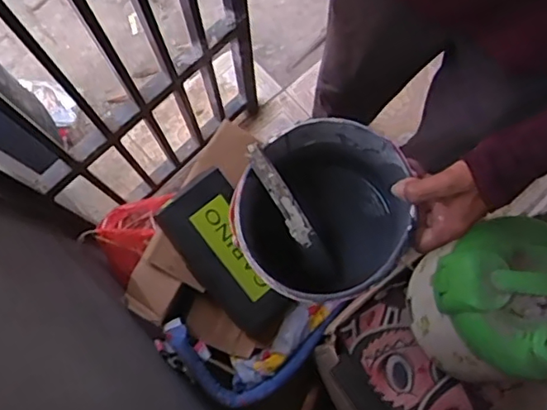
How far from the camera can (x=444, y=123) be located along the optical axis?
2.426 feet

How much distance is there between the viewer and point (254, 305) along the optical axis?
104.0 cm

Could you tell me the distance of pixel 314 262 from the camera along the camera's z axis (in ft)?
2.080

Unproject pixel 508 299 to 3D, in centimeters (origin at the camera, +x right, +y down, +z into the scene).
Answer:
(36.0, 14.5, 84.6)

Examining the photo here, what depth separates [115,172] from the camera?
1.497 m

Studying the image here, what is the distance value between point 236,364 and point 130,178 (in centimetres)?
63.8

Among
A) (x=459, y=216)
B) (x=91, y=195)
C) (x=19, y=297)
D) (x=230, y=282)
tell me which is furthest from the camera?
(x=91, y=195)

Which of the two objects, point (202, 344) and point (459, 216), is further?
point (202, 344)

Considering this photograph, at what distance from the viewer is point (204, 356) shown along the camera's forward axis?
107.9cm

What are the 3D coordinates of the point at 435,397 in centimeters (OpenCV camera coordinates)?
(30.0, 35.5, 102.1)

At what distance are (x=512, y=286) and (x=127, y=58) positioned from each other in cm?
139.1

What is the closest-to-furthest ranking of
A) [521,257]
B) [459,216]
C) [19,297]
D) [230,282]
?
[459,216]
[19,297]
[521,257]
[230,282]

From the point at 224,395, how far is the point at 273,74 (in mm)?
891

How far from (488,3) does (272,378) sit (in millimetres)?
796

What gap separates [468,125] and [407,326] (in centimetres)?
51.6

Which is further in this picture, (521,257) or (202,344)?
(202,344)

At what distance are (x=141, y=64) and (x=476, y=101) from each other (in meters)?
1.371

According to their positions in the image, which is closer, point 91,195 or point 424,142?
point 424,142

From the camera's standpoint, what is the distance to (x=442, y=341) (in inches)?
37.47

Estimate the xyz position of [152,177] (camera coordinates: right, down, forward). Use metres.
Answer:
(-0.304, -0.069, 1.387)

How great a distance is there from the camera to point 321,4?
1.656 metres

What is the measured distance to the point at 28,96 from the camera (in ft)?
4.673

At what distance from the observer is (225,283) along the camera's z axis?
1036 millimetres
